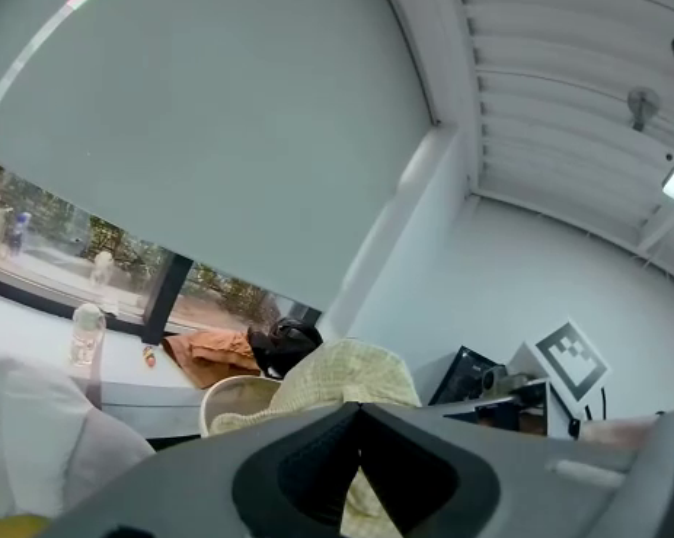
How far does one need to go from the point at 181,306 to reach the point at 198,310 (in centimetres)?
10.1

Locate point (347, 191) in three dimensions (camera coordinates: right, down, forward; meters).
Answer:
(0.054, -0.444, 1.230)

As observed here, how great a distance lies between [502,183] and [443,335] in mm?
1880

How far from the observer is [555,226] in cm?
173.3

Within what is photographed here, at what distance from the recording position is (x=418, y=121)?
58.66 inches

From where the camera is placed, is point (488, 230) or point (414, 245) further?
point (488, 230)

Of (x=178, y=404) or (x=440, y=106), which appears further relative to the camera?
(x=440, y=106)

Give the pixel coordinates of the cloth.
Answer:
(345, 374)

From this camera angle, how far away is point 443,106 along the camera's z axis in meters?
1.47

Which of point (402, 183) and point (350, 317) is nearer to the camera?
point (350, 317)

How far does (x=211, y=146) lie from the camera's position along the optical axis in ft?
2.24

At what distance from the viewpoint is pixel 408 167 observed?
160.3 centimetres

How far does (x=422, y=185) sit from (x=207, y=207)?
1.36m

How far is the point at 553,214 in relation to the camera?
171.3cm

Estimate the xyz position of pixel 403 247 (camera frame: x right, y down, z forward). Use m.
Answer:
(0.470, -0.156, 1.514)

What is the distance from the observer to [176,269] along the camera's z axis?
760mm

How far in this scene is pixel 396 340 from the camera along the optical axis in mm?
2134

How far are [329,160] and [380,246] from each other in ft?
2.12
